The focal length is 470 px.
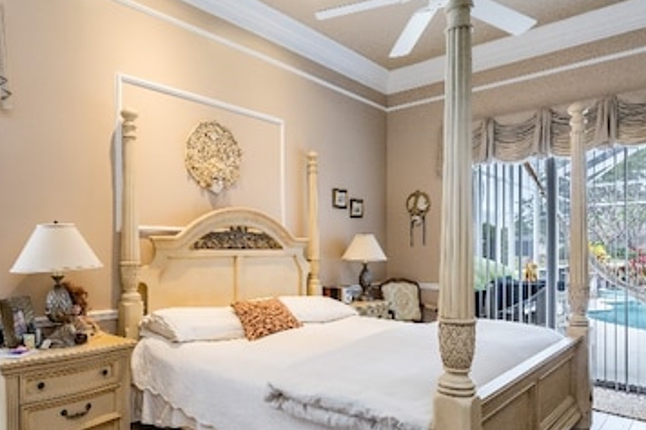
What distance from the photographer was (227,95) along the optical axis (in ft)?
12.7

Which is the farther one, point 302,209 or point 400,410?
point 302,209

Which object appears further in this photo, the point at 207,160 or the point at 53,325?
the point at 207,160

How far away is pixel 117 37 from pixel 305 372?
249 centimetres

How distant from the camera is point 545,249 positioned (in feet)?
15.4

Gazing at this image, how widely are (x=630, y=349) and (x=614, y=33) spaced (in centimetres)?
272

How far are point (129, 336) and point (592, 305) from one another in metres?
4.09

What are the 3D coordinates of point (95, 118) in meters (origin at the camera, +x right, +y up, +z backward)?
(-1.46, 0.60, -2.99)

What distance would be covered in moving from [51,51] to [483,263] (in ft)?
13.8

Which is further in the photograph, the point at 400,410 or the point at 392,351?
the point at 392,351

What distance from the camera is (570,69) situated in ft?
14.9

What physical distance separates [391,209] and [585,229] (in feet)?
8.73

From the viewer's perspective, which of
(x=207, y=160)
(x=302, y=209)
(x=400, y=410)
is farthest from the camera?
(x=302, y=209)

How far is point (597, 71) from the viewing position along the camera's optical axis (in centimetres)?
441

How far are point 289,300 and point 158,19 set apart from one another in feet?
7.36

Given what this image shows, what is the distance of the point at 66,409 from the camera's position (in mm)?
2295

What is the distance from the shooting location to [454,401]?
161 centimetres

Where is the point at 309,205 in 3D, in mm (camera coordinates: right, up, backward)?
(-139, 60, -4412)

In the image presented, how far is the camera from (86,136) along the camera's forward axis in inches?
116

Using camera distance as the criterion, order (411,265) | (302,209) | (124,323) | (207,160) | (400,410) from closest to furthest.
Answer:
1. (400,410)
2. (124,323)
3. (207,160)
4. (302,209)
5. (411,265)

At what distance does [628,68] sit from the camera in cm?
426

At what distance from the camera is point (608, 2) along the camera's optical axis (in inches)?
165

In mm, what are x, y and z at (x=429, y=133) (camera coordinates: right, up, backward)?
(1154, 866, -5396)
